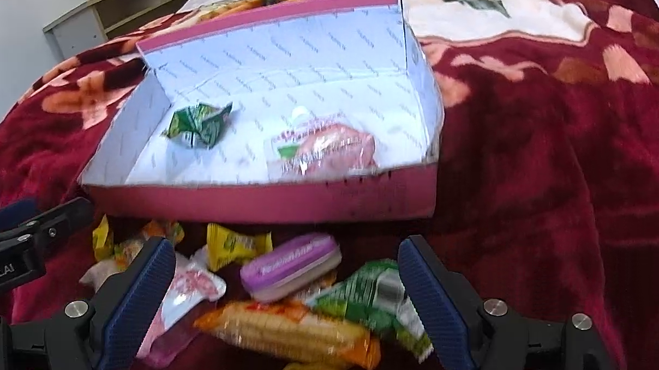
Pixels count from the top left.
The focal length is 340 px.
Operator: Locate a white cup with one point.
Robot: I can't tell, because I don't see any white cup.
